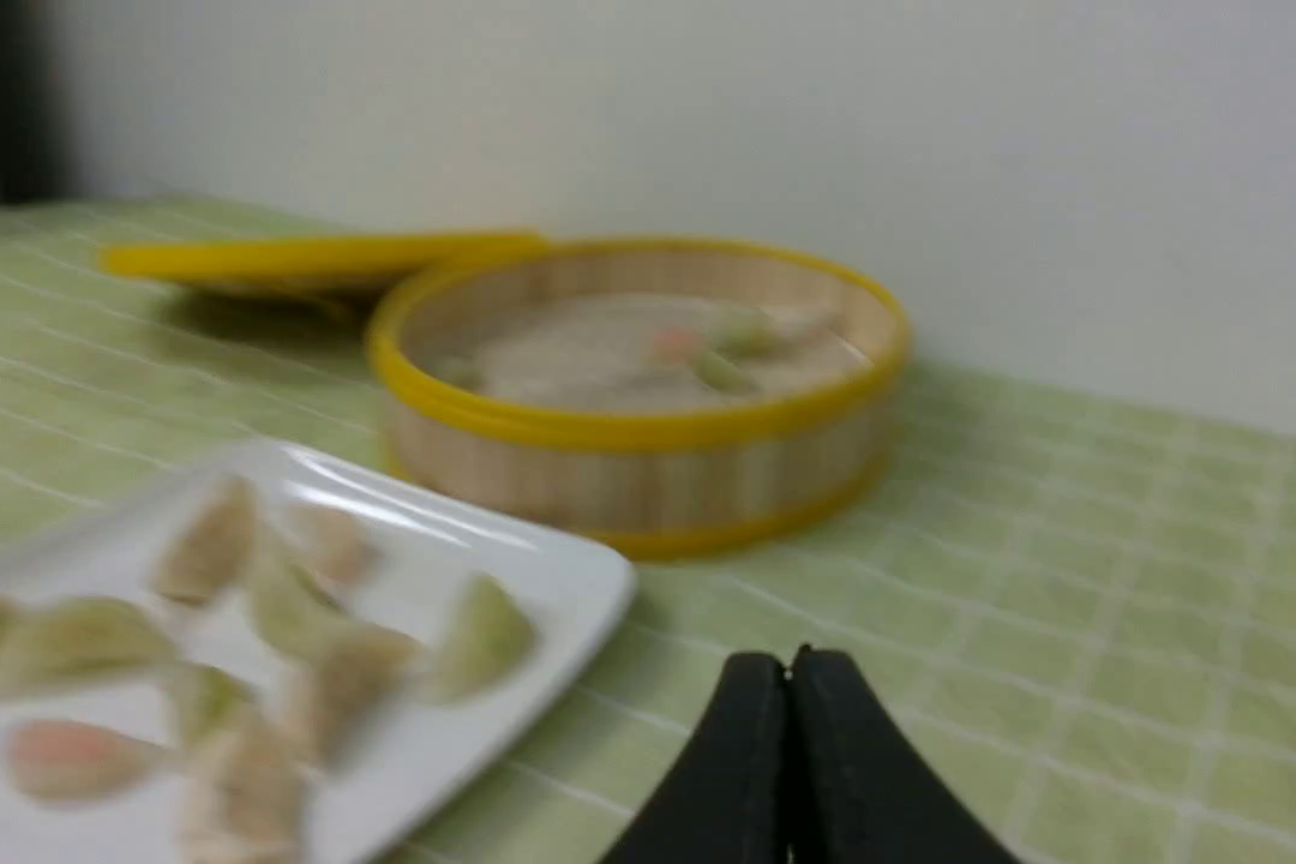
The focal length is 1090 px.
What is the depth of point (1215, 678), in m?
0.407
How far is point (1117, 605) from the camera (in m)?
0.449
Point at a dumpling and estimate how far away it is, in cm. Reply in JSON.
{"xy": [487, 640], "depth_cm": 38.8}
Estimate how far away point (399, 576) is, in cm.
44.0
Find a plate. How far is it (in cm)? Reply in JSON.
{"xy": [424, 748], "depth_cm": 35.6}
